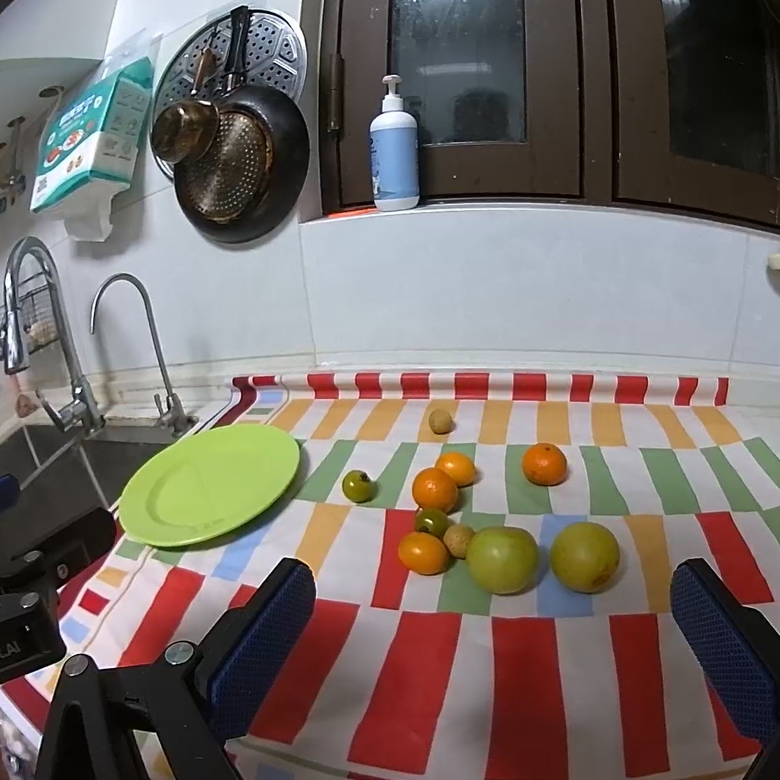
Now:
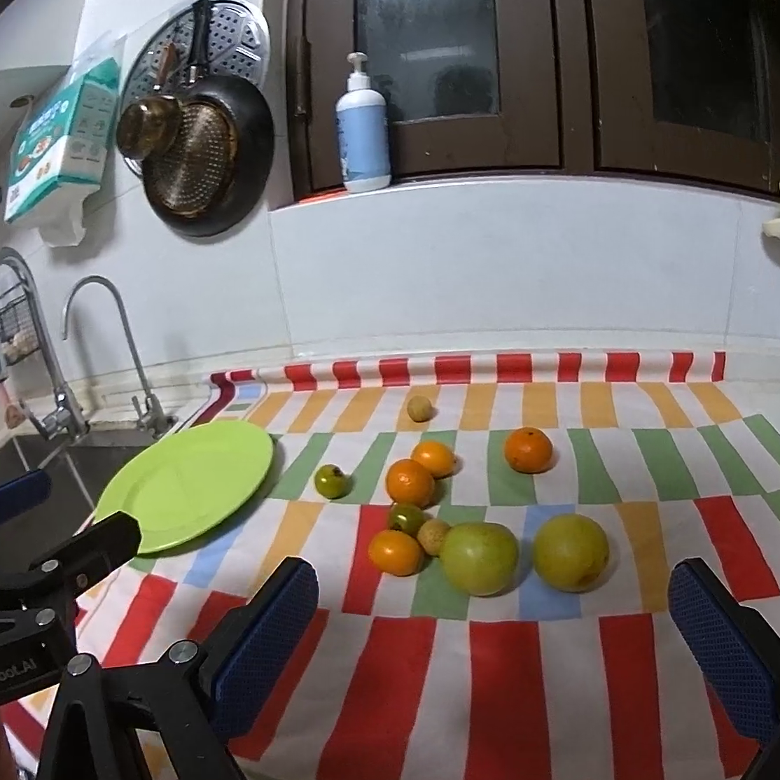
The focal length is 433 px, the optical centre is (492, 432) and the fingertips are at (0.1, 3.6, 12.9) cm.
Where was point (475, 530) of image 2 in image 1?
[501, 533]
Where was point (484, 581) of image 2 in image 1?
[507, 580]
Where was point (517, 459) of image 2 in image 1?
[535, 472]
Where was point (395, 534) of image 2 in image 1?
[423, 536]
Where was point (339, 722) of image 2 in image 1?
[370, 707]
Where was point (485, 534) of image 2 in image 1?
[510, 537]
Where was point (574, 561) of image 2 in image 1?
[590, 564]
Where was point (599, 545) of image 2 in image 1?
[611, 551]
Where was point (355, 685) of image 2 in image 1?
[385, 673]
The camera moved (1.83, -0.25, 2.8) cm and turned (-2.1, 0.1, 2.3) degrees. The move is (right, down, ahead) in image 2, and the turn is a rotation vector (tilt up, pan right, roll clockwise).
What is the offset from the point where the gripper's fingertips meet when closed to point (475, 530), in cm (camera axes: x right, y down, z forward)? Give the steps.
In image 1: (501, 533)
Lens distortion: small
Without the rotation = (501, 533) rotated by (2.1, -0.1, -2.3) degrees = (504, 516)
Shift in x = 504 − 475 = 29 px
Pixels from centre = 504 − 492 = 12 px
Depth = (focal length × move right − pixels from centre × move ahead) ÷ shift = (433 × 1.83 − 12 × 2.8) ÷ 29 = (792.39 − 33.6) ÷ 29 = 758.79 ÷ 29 = 26.2 cm
Right of the camera = (x − centre x) × depth ÷ focal length = (475 − 492) × 26.2 ÷ 433 = -1.0 cm
Down from the camera = (y − centre y) × depth ÷ focal length = (530 − 432) × 26.2 ÷ 433 = 5.9 cm
Offset = (right, down, depth) − fingertips = (-1.0, 5.9, 26.2) − (0.1, 3.6, 12.9) = (-1.1, 2.3, 13.3) cm
Would closing now pinch that exact spot? no
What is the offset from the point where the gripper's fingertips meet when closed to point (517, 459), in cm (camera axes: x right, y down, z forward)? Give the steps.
In image 1: (535, 472)
Lens distortion: small
Without the rotation = (535, 472) rotated by (2.1, -0.1, -2.3) degrees = (535, 454)
Shift in x = 535 − 517 = 18 px
Pixels from centre = 535 − 492 = 43 px
Depth = (focal length × move right − pixels from centre × move ahead) ÷ shift = (433 × 1.83 − 43 × 2.8) ÷ 18 = (792.39 − 120.4) ÷ 18 = 671.99 ÷ 18 = 37.3 cm
Right of the camera = (x − centre x) × depth ÷ focal length = (517 − 492) × 37.3 ÷ 433 = 2.2 cm
Down from the camera = (y − centre y) × depth ÷ focal length = (459 − 432) × 37.3 ÷ 433 = 2.3 cm
Offset = (right, down, depth) − fingertips = (2.2, 2.3, 37.3) − (0.1, 3.6, 12.9) = (2.1, -1.3, 24.4) cm
Would closing now pinch that exact spot? no
